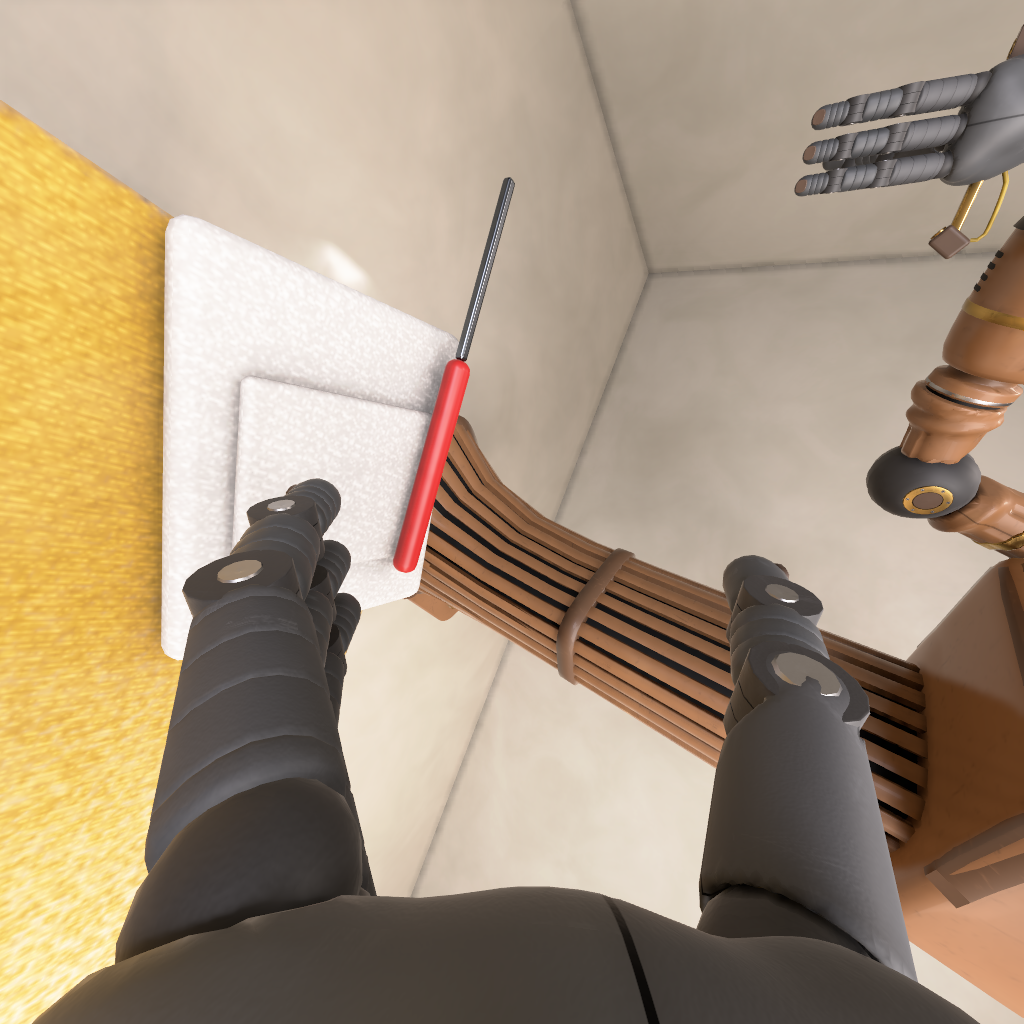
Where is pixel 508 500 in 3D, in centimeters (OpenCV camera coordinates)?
(-0.8, -2.7, 86.2)

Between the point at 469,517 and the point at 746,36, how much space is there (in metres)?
1.582

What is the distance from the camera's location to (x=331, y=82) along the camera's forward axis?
29.18 inches

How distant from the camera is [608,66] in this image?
1.243m

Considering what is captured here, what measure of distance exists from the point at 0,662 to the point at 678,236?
2.331 m

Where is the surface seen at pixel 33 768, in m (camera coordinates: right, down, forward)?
(-0.191, 0.103, 0.149)

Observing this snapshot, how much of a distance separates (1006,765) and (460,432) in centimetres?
89.5

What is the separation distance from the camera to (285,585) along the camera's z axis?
0.071 metres

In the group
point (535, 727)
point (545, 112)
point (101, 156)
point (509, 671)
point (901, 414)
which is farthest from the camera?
point (509, 671)

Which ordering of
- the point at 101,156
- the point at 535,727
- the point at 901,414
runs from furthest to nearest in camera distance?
1. the point at 535,727
2. the point at 901,414
3. the point at 101,156

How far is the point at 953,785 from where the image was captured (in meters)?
0.379

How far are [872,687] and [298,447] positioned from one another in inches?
28.25

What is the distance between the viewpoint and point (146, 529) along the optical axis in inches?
6.08

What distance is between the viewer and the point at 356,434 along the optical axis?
186 mm

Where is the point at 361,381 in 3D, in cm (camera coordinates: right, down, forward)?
(-7.6, -6.6, 18.9)

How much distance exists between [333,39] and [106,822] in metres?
1.206

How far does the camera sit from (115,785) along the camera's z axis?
17.3cm

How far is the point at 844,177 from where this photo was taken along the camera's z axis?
339 mm

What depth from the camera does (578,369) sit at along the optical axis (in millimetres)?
1779

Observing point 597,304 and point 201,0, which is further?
point 597,304

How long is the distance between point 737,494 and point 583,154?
1.446 meters

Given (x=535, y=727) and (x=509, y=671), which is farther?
(x=509, y=671)

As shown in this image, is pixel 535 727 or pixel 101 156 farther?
pixel 535 727
